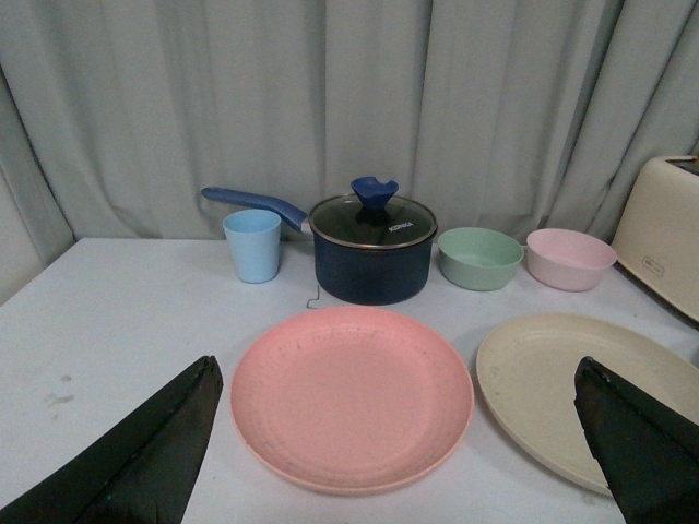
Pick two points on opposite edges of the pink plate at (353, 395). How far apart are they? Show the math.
Real span ~ 22.2 cm
Opposite edges: (230, 400), (473, 400)
Span in pixels = 473 - 230 = 243 px
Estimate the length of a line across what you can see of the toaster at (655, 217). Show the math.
Real span ~ 18.5 cm
Opposite edges: (655, 158), (655, 293)
Span in pixels = 293 - 158 = 135 px
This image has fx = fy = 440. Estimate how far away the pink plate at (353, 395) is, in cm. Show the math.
Depth = focal length * real span / span in pixels = 440 * 22.2 / 243 = 40.2 cm
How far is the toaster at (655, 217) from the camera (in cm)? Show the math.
Depth = focal length * real span / span in pixels = 440 * 18.5 / 135 = 60.3 cm
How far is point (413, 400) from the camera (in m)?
0.431
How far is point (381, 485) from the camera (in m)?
0.335
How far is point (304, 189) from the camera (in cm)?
63.7
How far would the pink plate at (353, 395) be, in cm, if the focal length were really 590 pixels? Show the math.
Depth = focal length * real span / span in pixels = 590 * 22.2 / 243 = 53.9 cm
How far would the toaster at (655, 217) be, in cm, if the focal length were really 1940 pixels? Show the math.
Depth = focal length * real span / span in pixels = 1940 * 18.5 / 135 = 265.9 cm
